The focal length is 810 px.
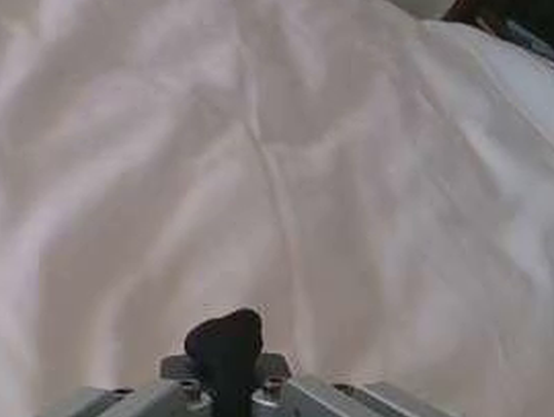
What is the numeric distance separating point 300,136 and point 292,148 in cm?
4.0

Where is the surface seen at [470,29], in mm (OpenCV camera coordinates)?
(376, -352, 1640)

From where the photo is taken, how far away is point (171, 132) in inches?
21.90

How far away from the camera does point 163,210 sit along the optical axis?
1.574 feet

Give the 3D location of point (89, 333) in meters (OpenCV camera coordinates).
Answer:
(-0.086, 0.057, 0.366)

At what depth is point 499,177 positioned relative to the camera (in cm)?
96.3

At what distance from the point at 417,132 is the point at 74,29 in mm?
438

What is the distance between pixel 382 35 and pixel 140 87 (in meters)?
0.692

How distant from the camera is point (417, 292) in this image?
1.957 feet

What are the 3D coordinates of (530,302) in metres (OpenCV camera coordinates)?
(0.206, 0.077, 0.701)

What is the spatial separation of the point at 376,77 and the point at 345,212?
41.0cm

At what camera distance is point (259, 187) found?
56.0cm

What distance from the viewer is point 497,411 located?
53.8 centimetres

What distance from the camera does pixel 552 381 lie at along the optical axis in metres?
0.623

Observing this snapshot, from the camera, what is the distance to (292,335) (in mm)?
460

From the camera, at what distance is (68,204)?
43.7 cm

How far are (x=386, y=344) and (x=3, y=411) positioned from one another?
0.278 meters

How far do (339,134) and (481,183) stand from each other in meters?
0.207
